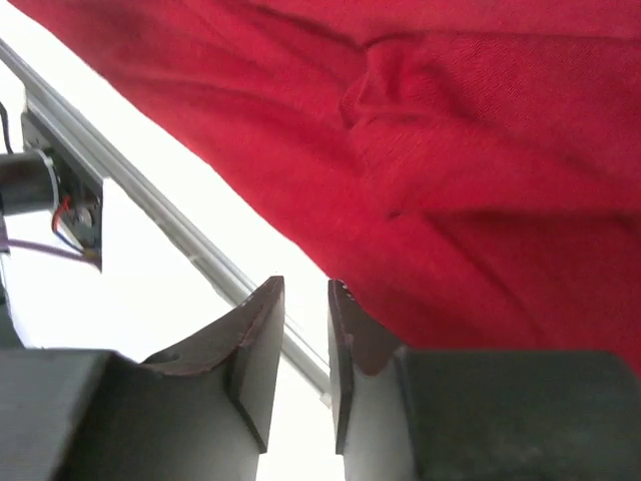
Along the camera's viewing axis, the metal rail at pixel (151, 200) is 32.3 cm out.
Along the camera's viewing axis, point (172, 187) is 29.7 cm out.
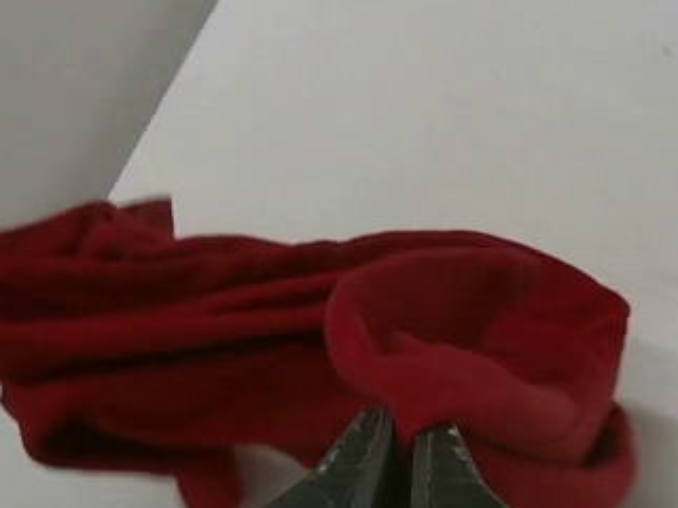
Along the camera's viewing axis, point (126, 109) is 88.8 cm out.
Along the camera's viewing axis, point (401, 212) is 60.3 cm out.
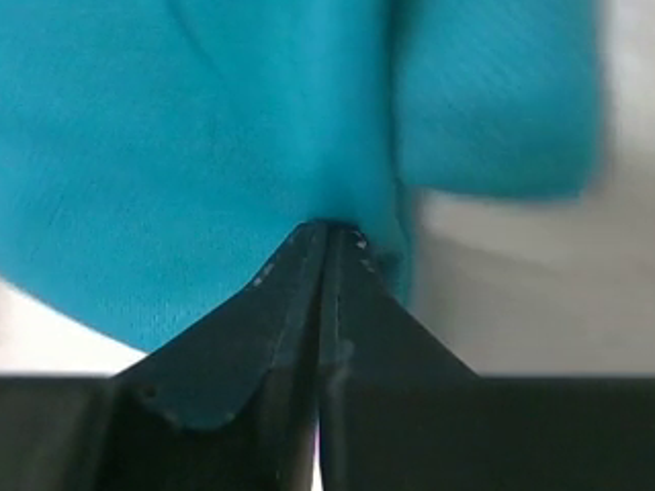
Along the camera's viewing axis, point (506, 107) is 12.2 cm out.
Along the camera's viewing axis, point (189, 307) is 18.9 cm out.
